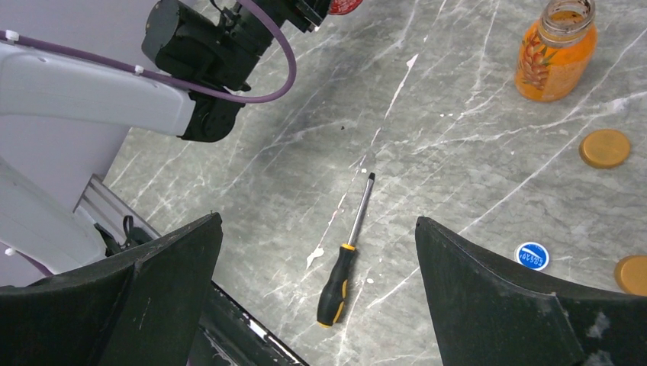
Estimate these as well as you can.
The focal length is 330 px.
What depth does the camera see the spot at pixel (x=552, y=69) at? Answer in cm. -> I'd say 31.3 centimeters.
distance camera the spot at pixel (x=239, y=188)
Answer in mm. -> About 529 millimeters from the camera.
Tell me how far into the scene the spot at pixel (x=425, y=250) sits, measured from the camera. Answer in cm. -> That's 13.3 centimeters.
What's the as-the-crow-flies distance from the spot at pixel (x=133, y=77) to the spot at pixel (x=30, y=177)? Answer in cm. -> Roughly 46.4 centimeters in a straight line.
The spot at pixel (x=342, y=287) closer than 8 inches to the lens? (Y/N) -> N
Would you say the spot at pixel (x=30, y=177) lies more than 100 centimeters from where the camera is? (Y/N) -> N
